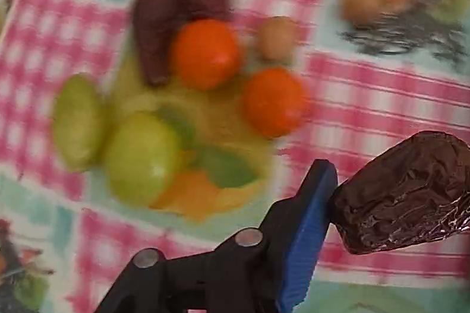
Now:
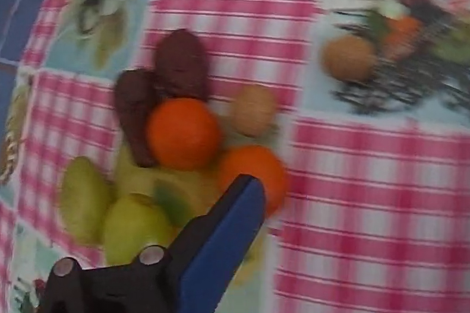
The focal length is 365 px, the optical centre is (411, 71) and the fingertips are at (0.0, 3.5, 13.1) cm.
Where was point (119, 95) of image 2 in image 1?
[136, 13]
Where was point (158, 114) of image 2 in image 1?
[187, 32]
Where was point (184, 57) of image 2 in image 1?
out of view
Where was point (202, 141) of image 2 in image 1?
[227, 62]
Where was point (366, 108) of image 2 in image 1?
[370, 50]
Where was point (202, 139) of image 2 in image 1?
[228, 60]
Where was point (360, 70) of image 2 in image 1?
[369, 19]
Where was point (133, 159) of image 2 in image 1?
[141, 78]
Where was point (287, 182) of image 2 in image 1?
[300, 107]
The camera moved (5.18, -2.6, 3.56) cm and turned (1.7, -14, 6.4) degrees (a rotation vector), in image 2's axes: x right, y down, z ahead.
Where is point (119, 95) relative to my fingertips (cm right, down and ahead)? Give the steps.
Same point in image 1: (136, 13)
Lens distortion: too large to triangulate
Depth by eye ≈ 15.0 cm
Right of the camera ≈ -15.8 cm
Down from the camera ≈ 1.3 cm
Offset = (right, down, depth) − fingertips = (-15.8, 1.3, 15.0) − (0.0, 3.5, 13.1) = (-15.8, -2.2, 1.9) cm
Between the fingers? no
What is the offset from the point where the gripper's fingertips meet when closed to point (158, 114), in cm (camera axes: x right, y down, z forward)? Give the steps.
Same point in image 1: (187, 32)
Lens distortion: too large to triangulate
Depth by eye ≈ 14.8 cm
Right of the camera ≈ -12.5 cm
Down from the camera ≈ 2.1 cm
Offset = (right, down, depth) − fingertips = (-12.5, 2.1, 14.8) − (0.0, 3.5, 13.1) = (-12.5, -1.4, 1.7) cm
Between the fingers? no
